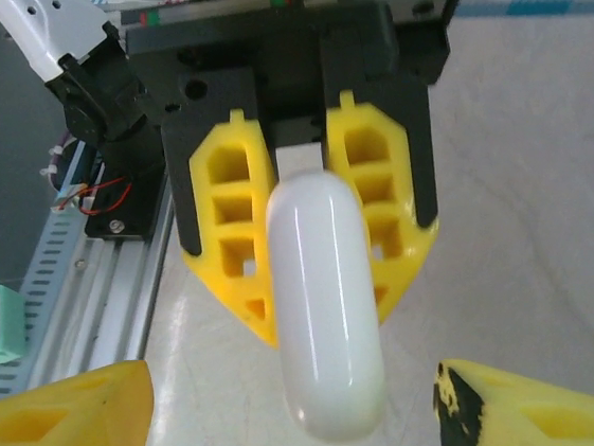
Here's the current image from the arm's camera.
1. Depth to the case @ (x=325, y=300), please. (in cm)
about 8.5 centimetres
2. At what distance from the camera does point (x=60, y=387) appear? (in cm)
about 7.5 centimetres
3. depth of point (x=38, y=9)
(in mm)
about 299 millimetres
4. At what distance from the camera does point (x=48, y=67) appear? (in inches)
about 12.4 inches
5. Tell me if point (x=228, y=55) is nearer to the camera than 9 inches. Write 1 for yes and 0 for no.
1
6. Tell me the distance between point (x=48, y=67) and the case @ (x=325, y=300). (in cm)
about 33.2 centimetres
